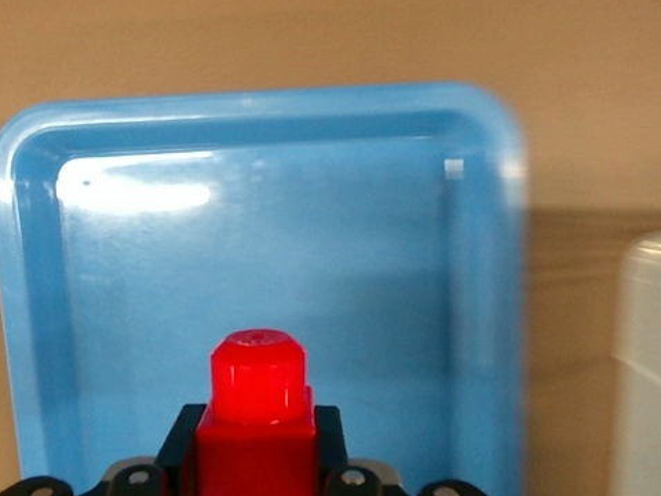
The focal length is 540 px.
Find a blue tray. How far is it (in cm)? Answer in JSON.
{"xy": [344, 218], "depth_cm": 28.9}
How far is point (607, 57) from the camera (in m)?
0.282
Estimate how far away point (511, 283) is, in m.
0.274
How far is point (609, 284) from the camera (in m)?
0.298
